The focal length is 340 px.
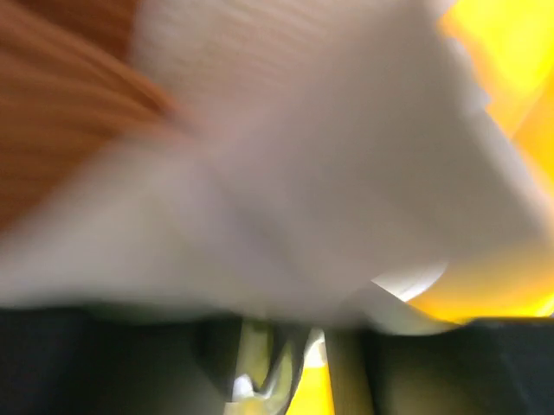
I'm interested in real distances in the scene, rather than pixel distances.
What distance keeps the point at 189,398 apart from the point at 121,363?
3.0 cm

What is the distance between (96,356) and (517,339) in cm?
4.6

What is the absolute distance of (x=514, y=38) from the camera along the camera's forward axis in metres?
0.14

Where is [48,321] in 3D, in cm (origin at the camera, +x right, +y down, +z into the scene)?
(-2.4, 1.1, 3.4)

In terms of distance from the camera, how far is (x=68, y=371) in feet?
0.12

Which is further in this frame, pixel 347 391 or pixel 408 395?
pixel 347 391

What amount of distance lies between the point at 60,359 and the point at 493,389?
0.04 meters

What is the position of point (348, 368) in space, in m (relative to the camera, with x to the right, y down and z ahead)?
(0.016, 0.040, 0.086)

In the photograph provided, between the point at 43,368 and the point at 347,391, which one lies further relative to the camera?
the point at 347,391

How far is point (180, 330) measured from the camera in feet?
0.22

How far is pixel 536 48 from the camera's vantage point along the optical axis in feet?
0.47

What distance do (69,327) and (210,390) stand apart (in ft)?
0.20

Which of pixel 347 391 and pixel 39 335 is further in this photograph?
pixel 347 391

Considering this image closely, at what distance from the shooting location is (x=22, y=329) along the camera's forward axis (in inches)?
1.31

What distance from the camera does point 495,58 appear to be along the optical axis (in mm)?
140

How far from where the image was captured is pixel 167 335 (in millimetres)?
60

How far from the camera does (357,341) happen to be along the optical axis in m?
0.08

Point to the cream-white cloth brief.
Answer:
(303, 156)
